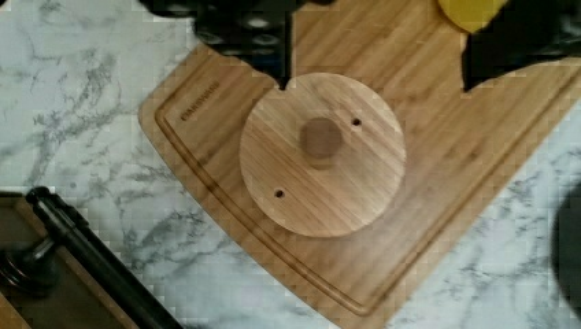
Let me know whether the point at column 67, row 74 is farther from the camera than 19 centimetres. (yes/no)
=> yes
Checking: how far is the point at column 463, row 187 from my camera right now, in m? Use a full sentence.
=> The point at column 463, row 187 is at a depth of 0.376 metres.
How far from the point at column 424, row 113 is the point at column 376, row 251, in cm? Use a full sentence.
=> The distance from the point at column 376, row 251 to the point at column 424, row 113 is 13.3 centimetres.
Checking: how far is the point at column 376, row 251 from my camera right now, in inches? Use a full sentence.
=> The depth of the point at column 376, row 251 is 14.6 inches.
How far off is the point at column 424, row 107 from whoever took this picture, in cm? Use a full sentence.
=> The range from the camera to the point at column 424, row 107 is 38.8 centimetres.
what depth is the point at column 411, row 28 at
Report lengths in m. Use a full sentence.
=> The point at column 411, row 28 sits 0.398 metres from the camera.
